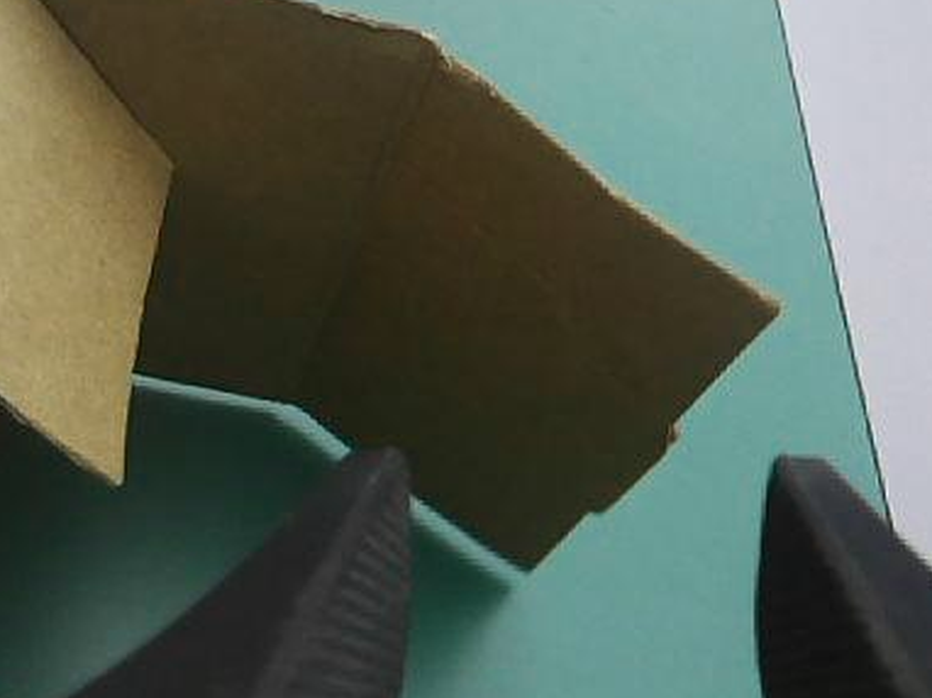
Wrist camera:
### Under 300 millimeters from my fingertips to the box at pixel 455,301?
yes

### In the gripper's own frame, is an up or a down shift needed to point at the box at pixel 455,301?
down

